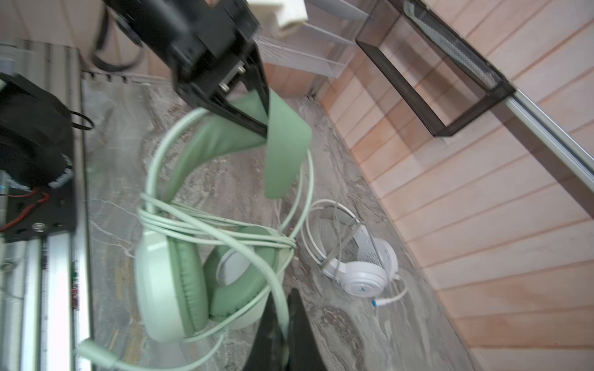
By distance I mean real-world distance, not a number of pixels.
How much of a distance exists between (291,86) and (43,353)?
859mm

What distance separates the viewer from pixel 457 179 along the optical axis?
1.780 ft

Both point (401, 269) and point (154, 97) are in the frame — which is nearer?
point (154, 97)

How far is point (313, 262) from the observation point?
0.464m

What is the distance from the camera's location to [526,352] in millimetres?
477

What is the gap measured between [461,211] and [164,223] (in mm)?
682

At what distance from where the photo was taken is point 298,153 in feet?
0.719

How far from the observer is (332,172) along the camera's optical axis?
0.651 m

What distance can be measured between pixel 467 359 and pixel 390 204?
0.394m

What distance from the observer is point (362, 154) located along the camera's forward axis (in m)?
0.747

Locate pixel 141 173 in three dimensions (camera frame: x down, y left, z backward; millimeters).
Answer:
(-13, 269, -398)

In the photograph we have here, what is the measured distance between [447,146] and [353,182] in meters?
0.260

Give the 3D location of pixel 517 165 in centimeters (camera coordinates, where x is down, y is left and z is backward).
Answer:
(-3.3, -52.0, -45.8)

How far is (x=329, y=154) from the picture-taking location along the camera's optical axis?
693 millimetres

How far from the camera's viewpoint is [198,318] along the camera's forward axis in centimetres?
15.1

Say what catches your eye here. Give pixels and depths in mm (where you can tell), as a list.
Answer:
- green cable [225,231]
- earcups [179,282]: 142 mm

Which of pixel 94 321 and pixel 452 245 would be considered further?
pixel 452 245
